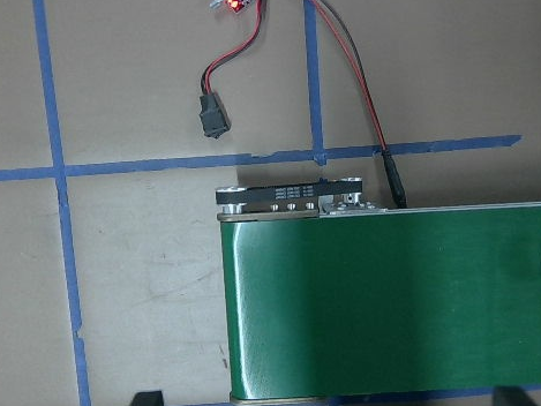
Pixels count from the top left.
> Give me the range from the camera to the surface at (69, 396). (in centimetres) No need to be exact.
52 centimeters.
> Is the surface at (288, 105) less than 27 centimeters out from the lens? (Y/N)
N.
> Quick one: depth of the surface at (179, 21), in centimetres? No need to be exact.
48 centimeters.
